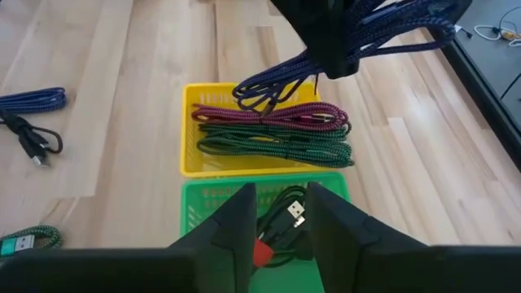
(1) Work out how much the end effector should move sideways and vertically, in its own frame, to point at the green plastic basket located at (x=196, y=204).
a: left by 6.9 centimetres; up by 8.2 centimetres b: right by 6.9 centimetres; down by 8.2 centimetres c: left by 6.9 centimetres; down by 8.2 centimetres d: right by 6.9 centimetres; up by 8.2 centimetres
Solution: c
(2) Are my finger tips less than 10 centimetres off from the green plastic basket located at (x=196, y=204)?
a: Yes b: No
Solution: b
